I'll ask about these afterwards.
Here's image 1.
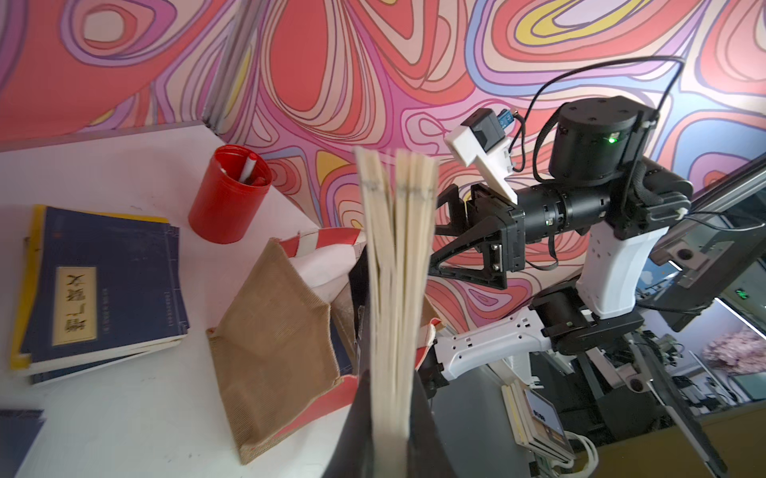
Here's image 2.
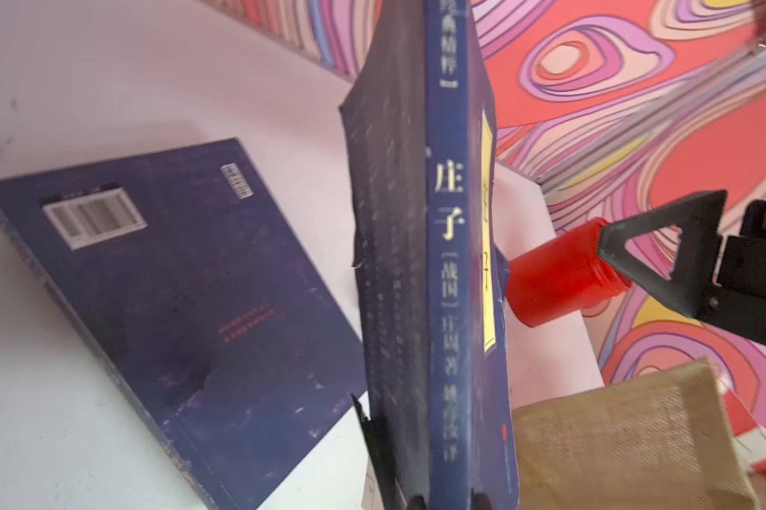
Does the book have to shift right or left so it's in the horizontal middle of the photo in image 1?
Right.
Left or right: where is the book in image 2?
Left.
